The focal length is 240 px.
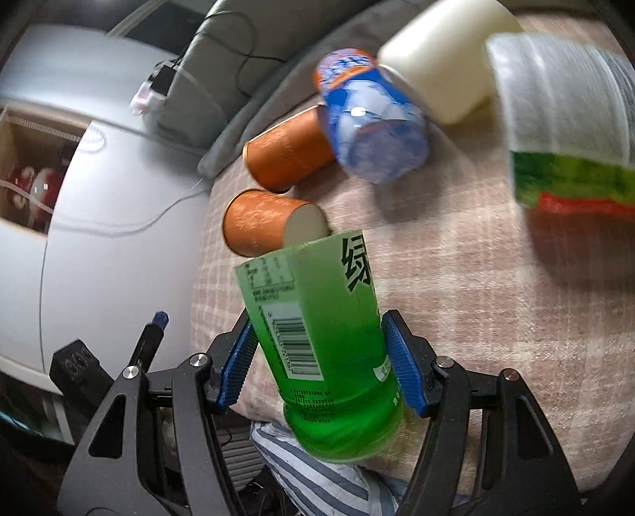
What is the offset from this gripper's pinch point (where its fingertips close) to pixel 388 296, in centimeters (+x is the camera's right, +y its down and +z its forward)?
(4.4, -0.7, 2.5)

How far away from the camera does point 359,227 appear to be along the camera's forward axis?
0.617ft

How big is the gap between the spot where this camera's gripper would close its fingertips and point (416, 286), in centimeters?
6.2

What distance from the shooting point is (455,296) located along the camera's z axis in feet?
0.40

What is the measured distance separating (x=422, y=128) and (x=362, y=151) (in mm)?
42

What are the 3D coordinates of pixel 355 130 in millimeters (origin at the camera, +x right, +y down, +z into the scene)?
(21, -68, 126)

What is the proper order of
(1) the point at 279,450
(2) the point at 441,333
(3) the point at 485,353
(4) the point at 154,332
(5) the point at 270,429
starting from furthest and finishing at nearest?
(5) the point at 270,429 > (1) the point at 279,450 > (4) the point at 154,332 > (2) the point at 441,333 > (3) the point at 485,353

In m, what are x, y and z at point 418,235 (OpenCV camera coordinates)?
(0.065, -0.010, 0.149)

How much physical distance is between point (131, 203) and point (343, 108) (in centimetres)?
54.5

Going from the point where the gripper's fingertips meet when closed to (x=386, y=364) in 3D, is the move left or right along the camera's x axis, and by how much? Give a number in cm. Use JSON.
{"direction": "right", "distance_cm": 2.9}

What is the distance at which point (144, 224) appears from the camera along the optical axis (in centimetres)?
46.1

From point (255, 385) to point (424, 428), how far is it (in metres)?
0.19

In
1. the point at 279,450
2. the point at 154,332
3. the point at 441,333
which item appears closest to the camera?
the point at 441,333

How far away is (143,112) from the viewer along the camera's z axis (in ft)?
1.13

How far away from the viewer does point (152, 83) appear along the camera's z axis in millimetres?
303

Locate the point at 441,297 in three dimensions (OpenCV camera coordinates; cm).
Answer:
(7.1, 2.7, 12.8)

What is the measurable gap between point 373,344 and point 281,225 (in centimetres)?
11.1

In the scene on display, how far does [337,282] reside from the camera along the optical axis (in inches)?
3.43

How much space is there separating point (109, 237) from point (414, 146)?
59.0cm

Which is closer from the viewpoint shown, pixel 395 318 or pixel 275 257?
pixel 275 257

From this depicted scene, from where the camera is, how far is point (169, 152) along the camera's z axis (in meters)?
0.51

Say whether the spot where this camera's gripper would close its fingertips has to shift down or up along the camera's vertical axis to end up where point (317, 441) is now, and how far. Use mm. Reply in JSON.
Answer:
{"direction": "down", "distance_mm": 44}

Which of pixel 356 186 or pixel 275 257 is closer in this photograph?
pixel 275 257

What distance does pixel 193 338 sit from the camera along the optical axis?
427 millimetres

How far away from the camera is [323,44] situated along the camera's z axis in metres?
0.22

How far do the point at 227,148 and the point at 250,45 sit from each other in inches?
8.65
